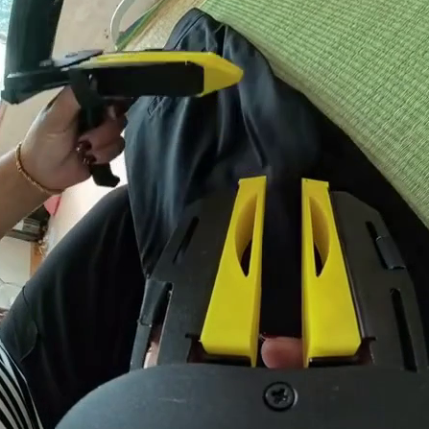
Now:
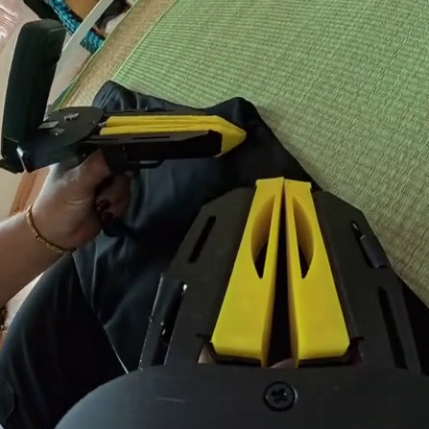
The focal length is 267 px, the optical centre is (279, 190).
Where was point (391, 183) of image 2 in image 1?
out of view
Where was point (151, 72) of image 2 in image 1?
[246, 4]
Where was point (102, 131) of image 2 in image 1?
moved
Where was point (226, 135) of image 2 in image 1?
moved
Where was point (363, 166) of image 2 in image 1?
out of view
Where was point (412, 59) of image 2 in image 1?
out of view
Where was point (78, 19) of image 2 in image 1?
out of view
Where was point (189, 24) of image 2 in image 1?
out of view
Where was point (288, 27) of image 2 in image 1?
out of view
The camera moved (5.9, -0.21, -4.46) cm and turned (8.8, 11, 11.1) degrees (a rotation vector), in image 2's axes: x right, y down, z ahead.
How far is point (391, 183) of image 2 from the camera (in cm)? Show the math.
In image 1: out of view, so can't triangulate
Estimated depth ≈ 20.4 cm
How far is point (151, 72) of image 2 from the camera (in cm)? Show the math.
In image 1: (246, 4)
Lens distortion: too large to triangulate
Estimated depth ≈ 44.3 cm
